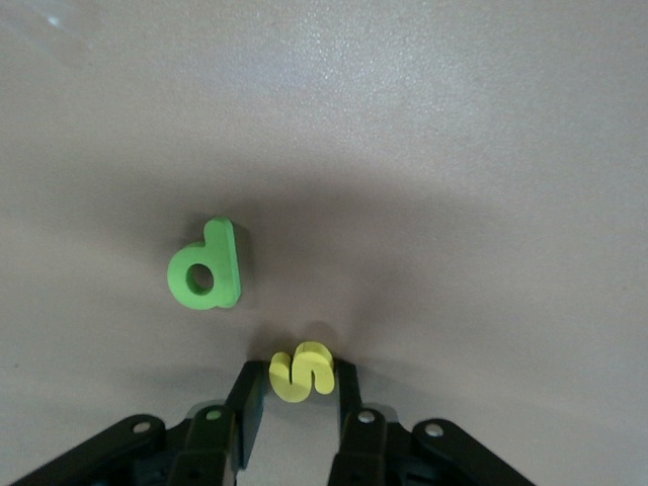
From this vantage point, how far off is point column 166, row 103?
13.6 cm
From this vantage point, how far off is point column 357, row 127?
13.6 cm
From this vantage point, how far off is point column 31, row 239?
14.8 cm
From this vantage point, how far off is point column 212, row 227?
13.7 cm
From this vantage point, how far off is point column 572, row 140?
13.5 cm
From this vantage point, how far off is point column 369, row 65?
13.1 cm
